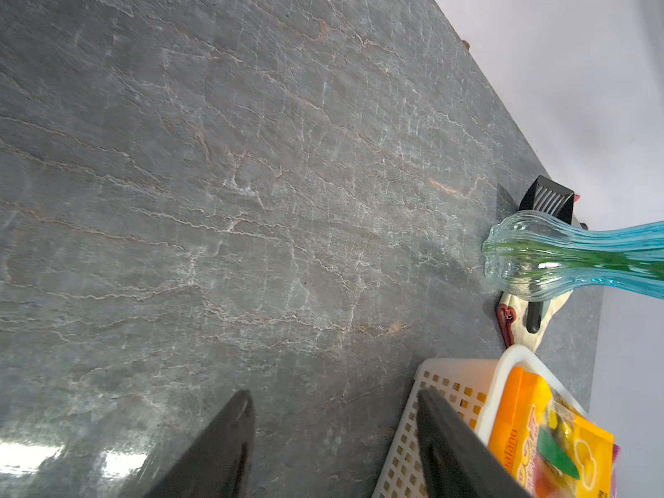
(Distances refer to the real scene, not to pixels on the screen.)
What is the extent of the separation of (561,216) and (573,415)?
1.047 ft

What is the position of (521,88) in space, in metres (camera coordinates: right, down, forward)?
(0.278, -0.221, 0.407)

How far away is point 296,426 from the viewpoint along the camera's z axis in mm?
242

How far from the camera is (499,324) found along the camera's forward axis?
422 mm

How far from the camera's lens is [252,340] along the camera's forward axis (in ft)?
0.725

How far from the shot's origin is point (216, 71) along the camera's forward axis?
0.673 ft

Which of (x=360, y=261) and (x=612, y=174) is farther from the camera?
(x=612, y=174)

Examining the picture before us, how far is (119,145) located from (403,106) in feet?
0.877

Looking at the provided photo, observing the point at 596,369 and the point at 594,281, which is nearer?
the point at 594,281

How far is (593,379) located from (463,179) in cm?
65.1

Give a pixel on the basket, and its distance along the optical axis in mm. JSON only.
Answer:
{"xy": [453, 371], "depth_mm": 269}

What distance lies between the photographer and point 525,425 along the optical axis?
0.208 meters

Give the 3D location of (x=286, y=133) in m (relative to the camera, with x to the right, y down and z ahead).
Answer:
(-0.038, -0.091, 0.235)

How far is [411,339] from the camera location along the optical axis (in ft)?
1.046

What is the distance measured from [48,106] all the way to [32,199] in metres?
0.051

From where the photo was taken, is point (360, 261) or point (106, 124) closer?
point (106, 124)

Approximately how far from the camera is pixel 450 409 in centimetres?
7.8

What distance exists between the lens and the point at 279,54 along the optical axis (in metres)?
0.231
